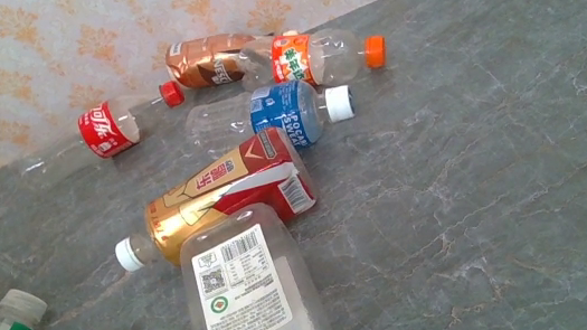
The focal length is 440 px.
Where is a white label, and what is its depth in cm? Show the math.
Position in the image: (245, 305)
Opposite edges: (201, 304), (278, 276)
Span in the image = sqrt((278 - 201)**2 + (304 - 276)**2) = 82 px
Physical span ~ 5.9 cm
Depth = focal length * physical span / span in the image = 440 * 5.9 / 82 = 31.7 cm
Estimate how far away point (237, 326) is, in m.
0.291
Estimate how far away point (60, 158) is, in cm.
55.7
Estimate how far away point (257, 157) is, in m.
0.355
